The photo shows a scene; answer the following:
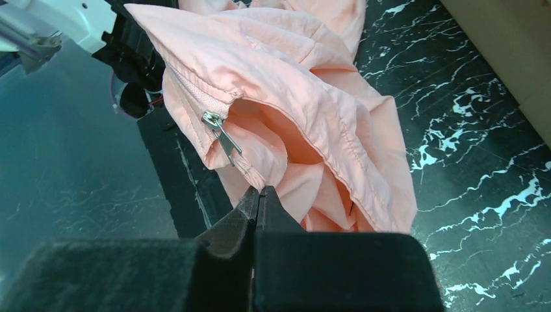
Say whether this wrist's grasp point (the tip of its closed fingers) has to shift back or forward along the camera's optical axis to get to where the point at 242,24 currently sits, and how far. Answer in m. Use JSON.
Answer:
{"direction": "forward", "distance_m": 0.061}

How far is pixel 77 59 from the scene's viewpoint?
2.022 feet

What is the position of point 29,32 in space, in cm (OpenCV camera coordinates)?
(-54.7, -28.0, 61.9)

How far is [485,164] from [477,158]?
0.034 feet

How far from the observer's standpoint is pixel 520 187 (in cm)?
33.6

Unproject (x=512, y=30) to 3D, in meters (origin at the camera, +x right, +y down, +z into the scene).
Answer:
(0.264, -0.143, 0.310)

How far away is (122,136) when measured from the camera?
0.521m

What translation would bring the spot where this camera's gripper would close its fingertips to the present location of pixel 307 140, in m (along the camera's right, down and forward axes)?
(0.027, -0.029, 0.024)

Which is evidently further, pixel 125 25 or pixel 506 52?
pixel 125 25

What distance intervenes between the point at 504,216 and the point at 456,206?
2.02 inches

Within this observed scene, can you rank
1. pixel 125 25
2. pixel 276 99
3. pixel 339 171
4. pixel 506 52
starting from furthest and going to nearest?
pixel 125 25
pixel 506 52
pixel 339 171
pixel 276 99

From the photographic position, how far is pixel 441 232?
1.133 feet

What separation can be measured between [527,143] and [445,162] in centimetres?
9.6

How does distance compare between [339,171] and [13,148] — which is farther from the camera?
[13,148]

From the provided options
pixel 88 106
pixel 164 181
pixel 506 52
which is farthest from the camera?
pixel 88 106

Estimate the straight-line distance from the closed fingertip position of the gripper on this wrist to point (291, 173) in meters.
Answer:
0.042

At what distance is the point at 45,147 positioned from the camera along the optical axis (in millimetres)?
569

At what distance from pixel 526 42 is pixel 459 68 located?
95 mm

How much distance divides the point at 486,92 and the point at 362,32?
0.199 m

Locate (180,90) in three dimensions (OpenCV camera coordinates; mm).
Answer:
(-59, -43, 174)

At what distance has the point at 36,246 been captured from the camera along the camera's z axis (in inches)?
20.02

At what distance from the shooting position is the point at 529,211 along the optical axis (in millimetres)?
327

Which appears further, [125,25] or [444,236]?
[125,25]

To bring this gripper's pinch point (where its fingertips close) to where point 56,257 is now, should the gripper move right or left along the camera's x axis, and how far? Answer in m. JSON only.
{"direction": "left", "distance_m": 0.018}

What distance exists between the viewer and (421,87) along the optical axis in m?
0.400

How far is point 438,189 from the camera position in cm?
35.9

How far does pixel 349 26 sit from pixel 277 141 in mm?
343
